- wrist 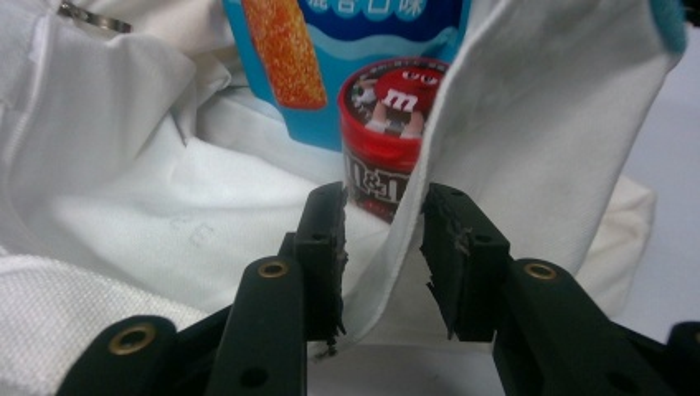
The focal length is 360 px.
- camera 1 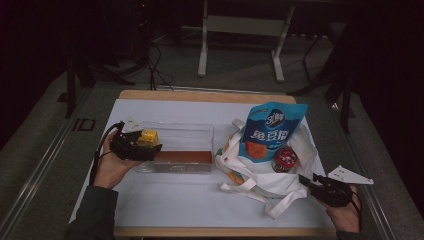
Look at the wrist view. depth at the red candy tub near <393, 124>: 0.145 metres
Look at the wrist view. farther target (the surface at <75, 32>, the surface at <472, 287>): The surface at <75, 32>
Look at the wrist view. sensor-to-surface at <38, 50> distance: 0.161 metres
